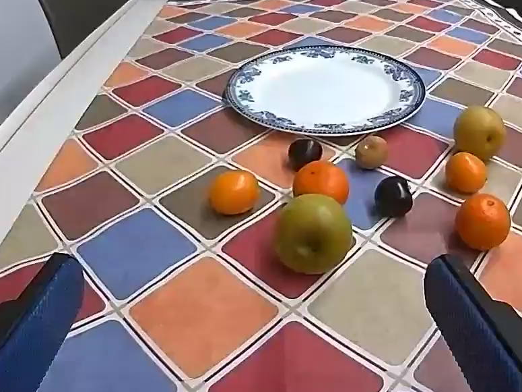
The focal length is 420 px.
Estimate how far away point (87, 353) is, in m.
0.203
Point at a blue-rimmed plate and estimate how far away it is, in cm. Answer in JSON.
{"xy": [305, 90], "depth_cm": 45.2}
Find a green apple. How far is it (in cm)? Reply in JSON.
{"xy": [312, 239], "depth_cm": 22.9}
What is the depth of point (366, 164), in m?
0.324
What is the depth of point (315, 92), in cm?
44.7
